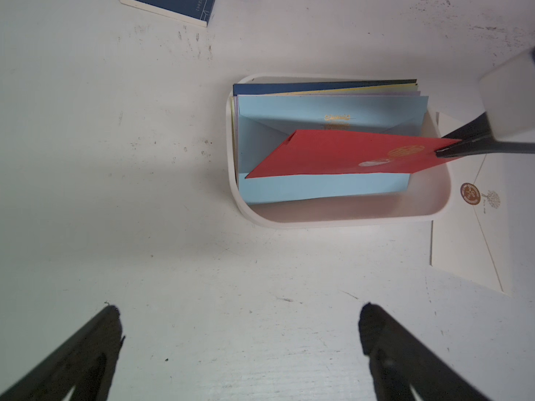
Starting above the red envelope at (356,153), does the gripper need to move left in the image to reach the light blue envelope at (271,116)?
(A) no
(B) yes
B
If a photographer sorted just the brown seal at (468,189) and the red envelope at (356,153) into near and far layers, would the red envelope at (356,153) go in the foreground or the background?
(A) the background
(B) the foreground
B
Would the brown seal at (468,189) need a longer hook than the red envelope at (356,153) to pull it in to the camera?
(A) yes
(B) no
A
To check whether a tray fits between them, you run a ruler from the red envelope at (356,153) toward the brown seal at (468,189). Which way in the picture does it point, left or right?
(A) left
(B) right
B
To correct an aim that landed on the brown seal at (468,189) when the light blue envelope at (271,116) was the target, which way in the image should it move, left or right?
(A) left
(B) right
A
